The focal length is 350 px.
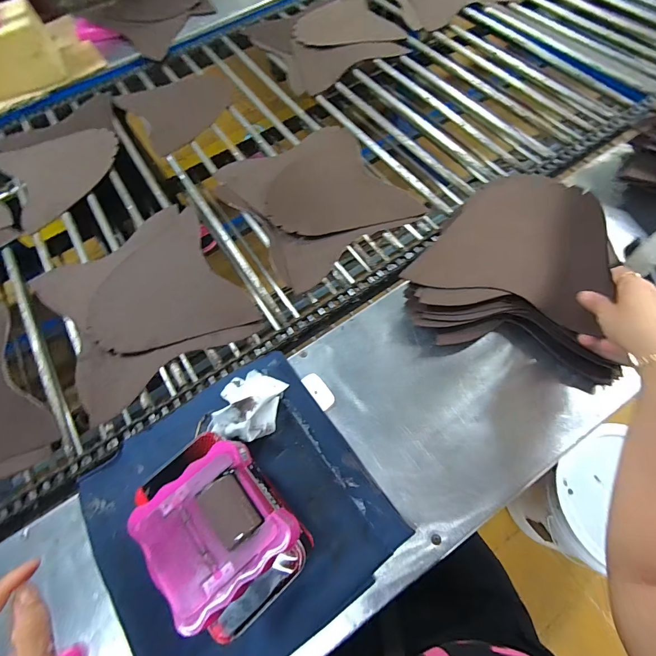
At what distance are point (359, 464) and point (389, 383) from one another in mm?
110

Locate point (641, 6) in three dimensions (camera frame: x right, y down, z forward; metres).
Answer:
(0.768, -0.788, 0.855)

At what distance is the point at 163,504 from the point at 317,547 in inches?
7.11

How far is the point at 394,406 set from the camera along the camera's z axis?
1.488 feet

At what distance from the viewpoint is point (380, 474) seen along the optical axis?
42.1cm

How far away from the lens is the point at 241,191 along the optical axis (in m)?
0.648

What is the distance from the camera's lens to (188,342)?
0.529 m

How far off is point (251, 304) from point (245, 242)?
0.123 metres

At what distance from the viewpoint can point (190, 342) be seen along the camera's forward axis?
0.529 m

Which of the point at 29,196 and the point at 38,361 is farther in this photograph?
the point at 29,196

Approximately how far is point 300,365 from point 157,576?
27.1 centimetres

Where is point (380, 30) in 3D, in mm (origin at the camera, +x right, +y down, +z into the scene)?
(129, -724, 848)

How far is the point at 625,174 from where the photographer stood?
0.533m

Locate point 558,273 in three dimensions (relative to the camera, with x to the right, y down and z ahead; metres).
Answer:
(0.303, -0.071, 0.457)

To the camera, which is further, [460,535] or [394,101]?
[394,101]

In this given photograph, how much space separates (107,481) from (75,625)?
14.5cm

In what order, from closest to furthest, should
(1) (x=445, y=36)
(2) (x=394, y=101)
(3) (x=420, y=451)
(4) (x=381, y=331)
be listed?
(3) (x=420, y=451) → (4) (x=381, y=331) → (2) (x=394, y=101) → (1) (x=445, y=36)

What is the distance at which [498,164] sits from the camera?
64.6 centimetres

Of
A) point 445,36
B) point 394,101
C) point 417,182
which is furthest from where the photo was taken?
point 445,36

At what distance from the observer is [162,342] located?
52.5cm

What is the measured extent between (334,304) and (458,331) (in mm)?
187

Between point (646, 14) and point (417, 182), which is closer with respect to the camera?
point (417, 182)

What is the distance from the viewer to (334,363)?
1.589 ft
